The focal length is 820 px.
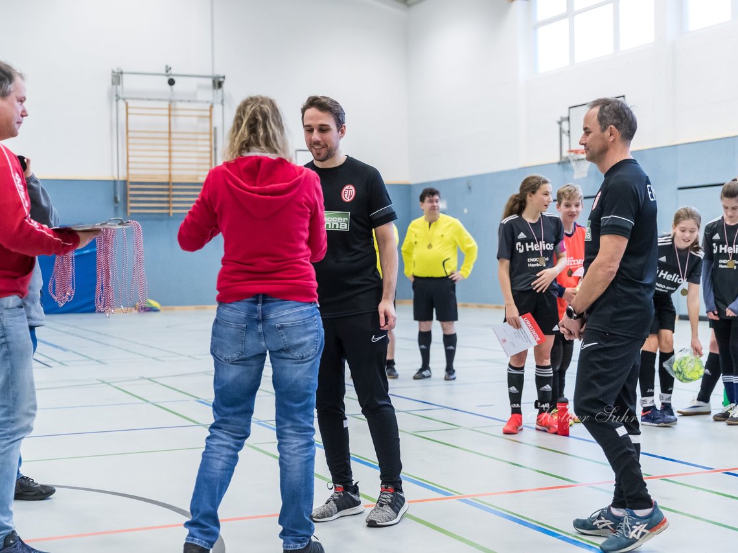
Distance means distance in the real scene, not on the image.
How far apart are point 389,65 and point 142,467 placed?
59.3 feet

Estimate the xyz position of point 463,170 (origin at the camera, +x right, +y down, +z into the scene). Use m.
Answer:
(2.24, -2.51, 19.47)

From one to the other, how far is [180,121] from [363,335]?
1609 cm

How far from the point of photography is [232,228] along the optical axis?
2.73m

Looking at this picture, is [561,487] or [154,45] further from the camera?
[154,45]

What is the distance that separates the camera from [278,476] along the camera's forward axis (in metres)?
4.12

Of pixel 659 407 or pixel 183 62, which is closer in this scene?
pixel 659 407

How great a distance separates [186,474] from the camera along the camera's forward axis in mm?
4151

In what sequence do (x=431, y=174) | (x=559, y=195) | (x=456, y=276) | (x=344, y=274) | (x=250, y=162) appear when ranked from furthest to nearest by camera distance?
(x=431, y=174) → (x=456, y=276) → (x=559, y=195) → (x=344, y=274) → (x=250, y=162)

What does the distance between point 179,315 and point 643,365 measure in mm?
12520

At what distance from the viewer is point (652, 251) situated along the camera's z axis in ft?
10.6

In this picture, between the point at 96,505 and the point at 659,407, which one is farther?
the point at 659,407

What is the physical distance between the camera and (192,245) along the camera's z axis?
2.85m

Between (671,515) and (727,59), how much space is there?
1208cm

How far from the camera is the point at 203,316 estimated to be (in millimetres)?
16241

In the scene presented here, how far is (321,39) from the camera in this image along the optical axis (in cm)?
2012

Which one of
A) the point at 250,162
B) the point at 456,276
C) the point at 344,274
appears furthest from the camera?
the point at 456,276

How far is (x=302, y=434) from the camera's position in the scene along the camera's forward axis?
2818 mm

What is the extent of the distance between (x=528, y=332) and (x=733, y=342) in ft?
4.87

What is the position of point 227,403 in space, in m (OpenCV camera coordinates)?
(-0.47, 0.43, 2.75)

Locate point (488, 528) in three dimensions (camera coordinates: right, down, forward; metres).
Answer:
(0.48, 1.00, 3.28)

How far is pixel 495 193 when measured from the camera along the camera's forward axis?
722 inches

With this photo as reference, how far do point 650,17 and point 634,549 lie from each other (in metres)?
13.7
